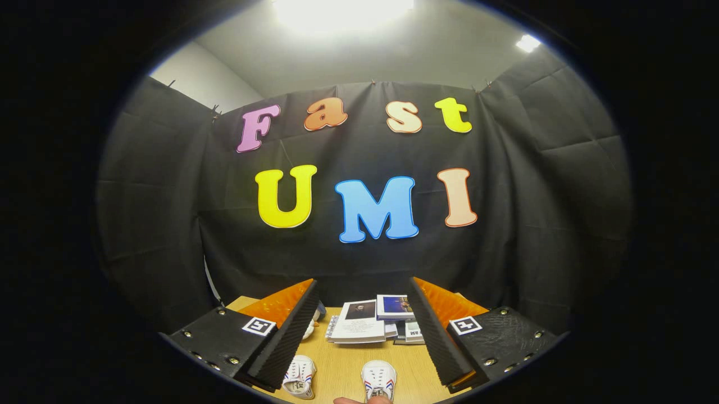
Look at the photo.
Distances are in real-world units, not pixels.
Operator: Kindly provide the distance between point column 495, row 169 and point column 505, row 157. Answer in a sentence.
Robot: The actual distance between point column 495, row 169 and point column 505, row 157 is close to 4.6 inches.
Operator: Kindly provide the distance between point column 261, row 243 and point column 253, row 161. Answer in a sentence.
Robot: The actual distance between point column 261, row 243 and point column 253, row 161 is close to 20.4 inches.
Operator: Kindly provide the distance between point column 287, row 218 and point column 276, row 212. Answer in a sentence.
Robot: The actual distance between point column 287, row 218 and point column 276, row 212 is close to 2.9 inches.
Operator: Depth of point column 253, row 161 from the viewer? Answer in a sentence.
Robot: The z-distance from the camera to point column 253, row 161 is 33.9 inches.
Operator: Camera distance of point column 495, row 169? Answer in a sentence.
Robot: Seen from the camera, point column 495, row 169 lies at a depth of 29.8 inches.
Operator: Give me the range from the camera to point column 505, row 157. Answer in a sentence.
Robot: Point column 505, row 157 is at a depth of 29.1 inches.
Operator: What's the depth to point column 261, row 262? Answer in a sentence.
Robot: The range from the camera to point column 261, row 262 is 32.0 inches.
